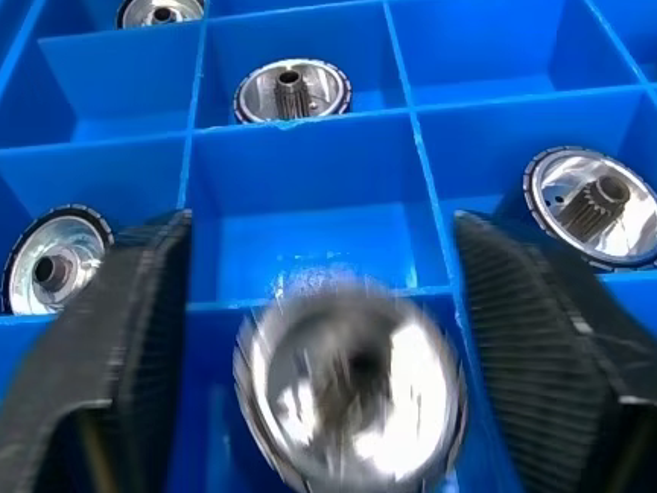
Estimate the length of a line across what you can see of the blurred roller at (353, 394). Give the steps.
True size: about 3.2 cm
Opposite edges: (264, 454), (443, 334)
Size in pixels = sqrt((443 - 264)^2 + (454 - 334)^2) = 216 px
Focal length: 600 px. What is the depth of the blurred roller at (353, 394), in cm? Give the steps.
Depth = focal length * true size / size in pixels = 600 * 3.2 / 216 = 8.9 cm
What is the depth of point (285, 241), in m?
0.161
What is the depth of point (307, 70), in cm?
17.1
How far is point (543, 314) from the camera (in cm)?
7.2
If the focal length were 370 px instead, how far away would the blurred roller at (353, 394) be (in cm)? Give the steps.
Depth = focal length * true size / size in pixels = 370 * 3.2 / 216 = 5.5 cm
